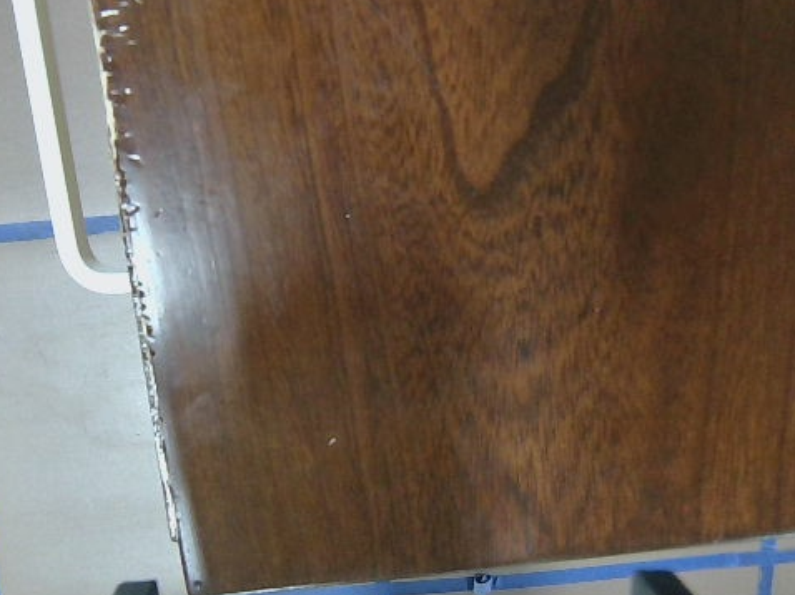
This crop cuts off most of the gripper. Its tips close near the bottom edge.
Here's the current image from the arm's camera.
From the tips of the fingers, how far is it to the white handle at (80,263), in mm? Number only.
169
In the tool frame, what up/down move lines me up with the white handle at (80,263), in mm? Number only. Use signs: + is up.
63
